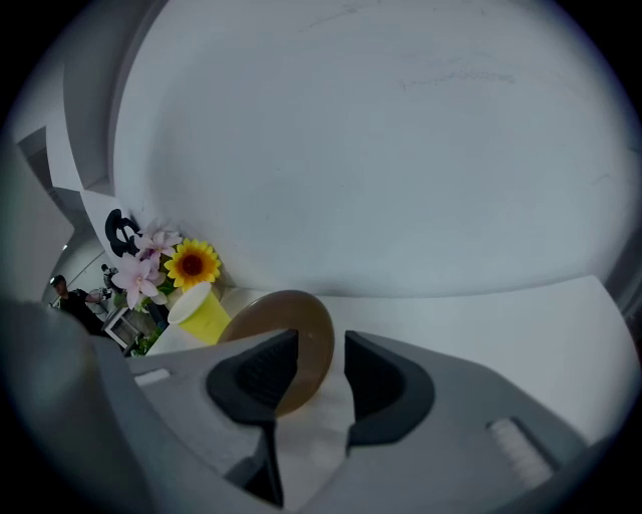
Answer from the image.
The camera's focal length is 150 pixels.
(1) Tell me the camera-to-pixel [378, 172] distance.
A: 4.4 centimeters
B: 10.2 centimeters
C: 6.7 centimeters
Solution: B
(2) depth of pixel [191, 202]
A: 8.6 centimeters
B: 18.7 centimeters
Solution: B
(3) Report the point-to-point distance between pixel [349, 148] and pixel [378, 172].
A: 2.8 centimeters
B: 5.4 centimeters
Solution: A
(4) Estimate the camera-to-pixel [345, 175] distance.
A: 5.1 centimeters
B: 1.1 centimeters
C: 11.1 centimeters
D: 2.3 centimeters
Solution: C
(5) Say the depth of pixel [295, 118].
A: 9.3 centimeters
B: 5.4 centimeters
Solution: A
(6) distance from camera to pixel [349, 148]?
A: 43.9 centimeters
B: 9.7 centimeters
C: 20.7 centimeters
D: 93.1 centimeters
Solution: B
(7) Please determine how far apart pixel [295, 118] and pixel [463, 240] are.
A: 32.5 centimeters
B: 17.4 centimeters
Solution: B
